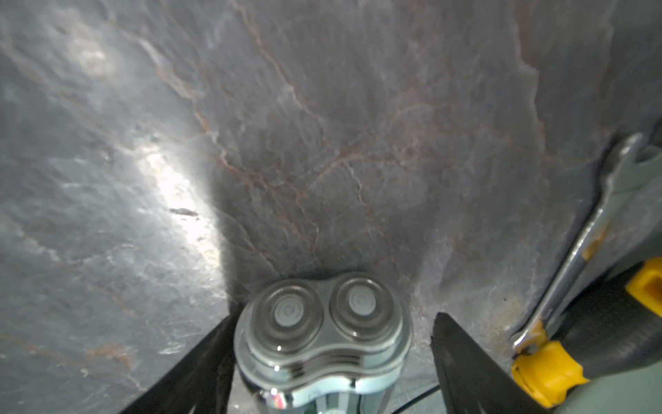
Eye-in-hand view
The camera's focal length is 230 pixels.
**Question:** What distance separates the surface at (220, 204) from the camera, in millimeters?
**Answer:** 67 millimeters.

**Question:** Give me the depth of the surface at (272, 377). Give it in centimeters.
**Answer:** 6.6 centimeters.

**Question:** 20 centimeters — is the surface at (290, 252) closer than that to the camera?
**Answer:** Yes.

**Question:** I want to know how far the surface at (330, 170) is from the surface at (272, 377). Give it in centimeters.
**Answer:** 5.8 centimeters.

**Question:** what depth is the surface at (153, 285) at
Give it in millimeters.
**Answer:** 79 millimeters.

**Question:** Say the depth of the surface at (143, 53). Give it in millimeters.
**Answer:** 48 millimeters.

